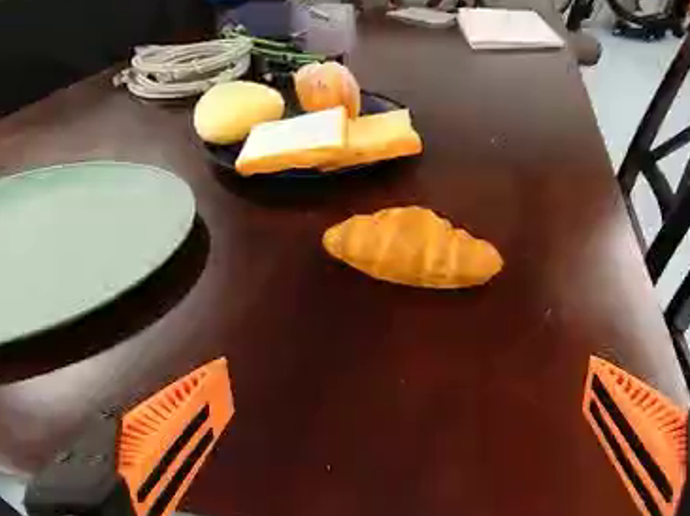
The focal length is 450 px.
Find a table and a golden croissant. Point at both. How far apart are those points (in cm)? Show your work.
Table: pixel (406, 464), depth: about 24.0 cm
Golden croissant: pixel (413, 249), depth: about 33.2 cm
Offset across the image: about 12.0 cm
Depth offset = 33.2 - 24.0 = 9.2 cm
Distance = sqrt(offset across the image^2 + depth offset^2) = sqrt(12.0^2 + 9.2^2) = 15.1 cm
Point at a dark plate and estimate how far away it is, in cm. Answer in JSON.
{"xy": [289, 183], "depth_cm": 46.2}
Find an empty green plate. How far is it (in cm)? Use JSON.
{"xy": [25, 255], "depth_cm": 35.4}
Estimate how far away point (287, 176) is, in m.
0.45
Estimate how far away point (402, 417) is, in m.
0.26
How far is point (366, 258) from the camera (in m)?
0.34
